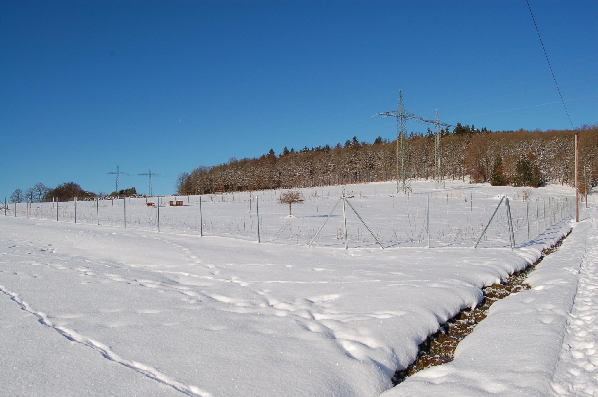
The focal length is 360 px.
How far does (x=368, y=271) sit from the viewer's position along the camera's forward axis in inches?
311

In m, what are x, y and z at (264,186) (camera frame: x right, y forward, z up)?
(-7.60, 79.25, 2.72)

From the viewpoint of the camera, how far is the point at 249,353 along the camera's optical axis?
3.69m

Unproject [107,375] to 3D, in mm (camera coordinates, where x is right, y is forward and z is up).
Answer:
(-1639, 3090, -1516)

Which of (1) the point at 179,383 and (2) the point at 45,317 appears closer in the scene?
(1) the point at 179,383

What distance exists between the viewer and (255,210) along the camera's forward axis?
88.6 ft

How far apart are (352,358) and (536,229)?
17556 millimetres

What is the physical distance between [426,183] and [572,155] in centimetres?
2723

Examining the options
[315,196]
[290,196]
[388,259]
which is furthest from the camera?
[315,196]

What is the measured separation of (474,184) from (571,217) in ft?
109

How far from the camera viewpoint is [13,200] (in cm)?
5344

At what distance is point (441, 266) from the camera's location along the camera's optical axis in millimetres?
8273

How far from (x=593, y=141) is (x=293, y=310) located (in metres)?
72.5

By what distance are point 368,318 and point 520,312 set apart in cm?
235

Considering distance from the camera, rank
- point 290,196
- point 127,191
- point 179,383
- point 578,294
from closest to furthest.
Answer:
point 179,383
point 578,294
point 290,196
point 127,191

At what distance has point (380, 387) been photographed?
339 cm

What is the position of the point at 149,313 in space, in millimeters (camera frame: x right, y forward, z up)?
(-1973, 4758, -1518)

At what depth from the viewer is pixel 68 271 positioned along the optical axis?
712 cm

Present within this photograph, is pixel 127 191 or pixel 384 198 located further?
pixel 127 191

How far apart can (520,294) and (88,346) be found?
21.9ft

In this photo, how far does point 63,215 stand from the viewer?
23.2 m

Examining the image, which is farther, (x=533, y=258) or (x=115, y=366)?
(x=533, y=258)

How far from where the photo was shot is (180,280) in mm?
6965
